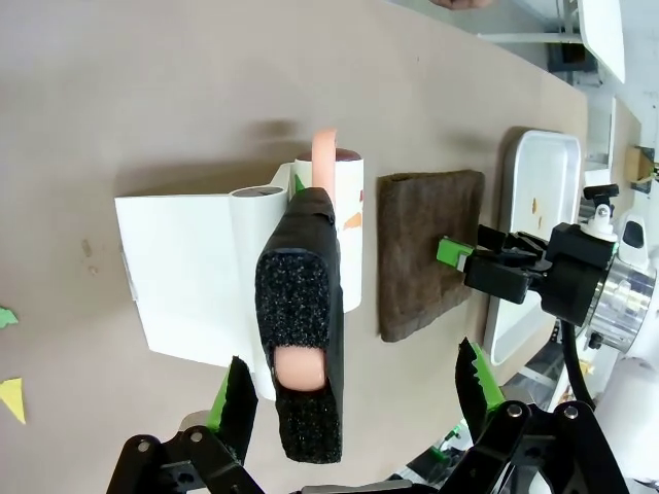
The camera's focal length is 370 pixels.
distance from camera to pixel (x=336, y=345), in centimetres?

12 centimetres from the camera.

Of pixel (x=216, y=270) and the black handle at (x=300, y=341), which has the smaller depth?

the black handle at (x=300, y=341)

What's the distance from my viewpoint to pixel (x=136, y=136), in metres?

Approximately 0.18 metres.

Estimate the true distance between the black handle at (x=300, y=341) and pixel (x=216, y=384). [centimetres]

Looks like 20 centimetres.

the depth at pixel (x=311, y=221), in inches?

About 5 inches.

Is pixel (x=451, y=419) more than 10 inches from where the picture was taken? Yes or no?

Yes.

